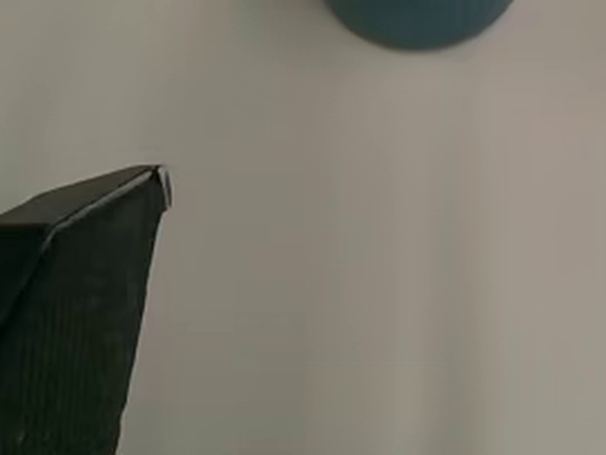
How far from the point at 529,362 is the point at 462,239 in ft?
0.140

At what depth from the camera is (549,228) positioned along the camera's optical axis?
0.885 feet

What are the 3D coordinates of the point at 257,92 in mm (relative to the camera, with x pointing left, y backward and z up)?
(15, -301, 46)

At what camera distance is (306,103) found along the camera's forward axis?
0.297 meters

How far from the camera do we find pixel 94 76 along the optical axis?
311mm

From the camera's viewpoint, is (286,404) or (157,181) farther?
(286,404)

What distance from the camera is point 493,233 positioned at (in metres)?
0.272

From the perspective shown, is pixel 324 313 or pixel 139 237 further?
pixel 324 313

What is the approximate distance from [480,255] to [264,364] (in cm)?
7.2

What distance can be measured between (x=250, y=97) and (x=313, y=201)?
0.146 feet

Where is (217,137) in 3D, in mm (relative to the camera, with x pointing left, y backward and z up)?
(28, -298, 30)

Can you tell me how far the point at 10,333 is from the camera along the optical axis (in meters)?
0.072

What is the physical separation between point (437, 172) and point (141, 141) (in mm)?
98

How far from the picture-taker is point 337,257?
278 mm

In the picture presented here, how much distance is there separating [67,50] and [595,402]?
0.211 m

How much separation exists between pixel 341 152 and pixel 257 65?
45mm

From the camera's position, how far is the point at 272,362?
0.269 metres

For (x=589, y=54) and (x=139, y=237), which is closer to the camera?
(x=139, y=237)

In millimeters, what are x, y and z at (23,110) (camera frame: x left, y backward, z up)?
(93, -310, 40)

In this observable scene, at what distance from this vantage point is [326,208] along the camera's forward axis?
284mm

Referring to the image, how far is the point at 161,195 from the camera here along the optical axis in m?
0.111
